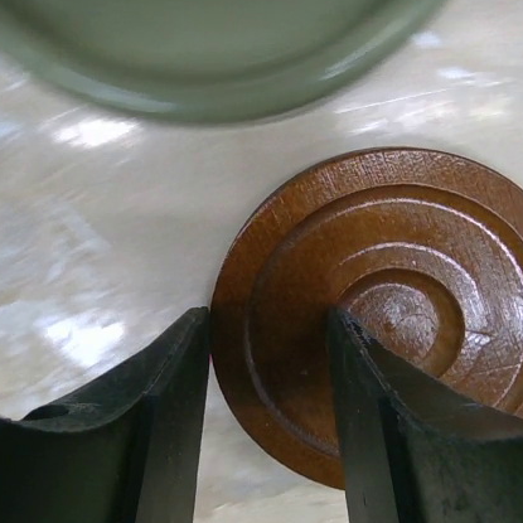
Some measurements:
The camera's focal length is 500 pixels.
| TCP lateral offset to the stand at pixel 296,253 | 0.3 inches to the right |
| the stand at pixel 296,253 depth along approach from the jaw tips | 0.5 inches |
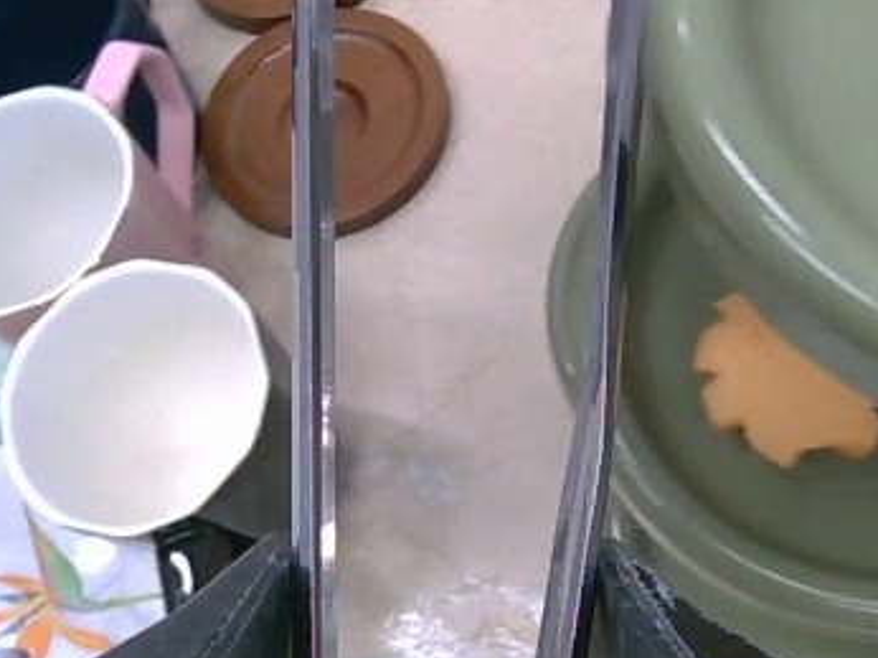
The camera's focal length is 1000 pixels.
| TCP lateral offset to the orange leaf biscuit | 2.9 inches to the right |
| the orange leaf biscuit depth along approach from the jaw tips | 2.6 inches |
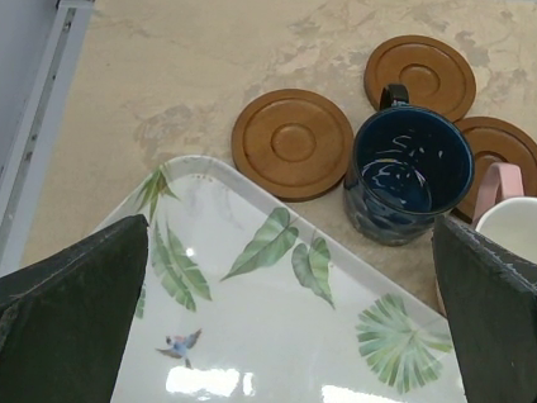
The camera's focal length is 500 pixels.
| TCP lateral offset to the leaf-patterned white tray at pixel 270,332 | 1.0 inches to the left |
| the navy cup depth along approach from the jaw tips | 7.0 inches |
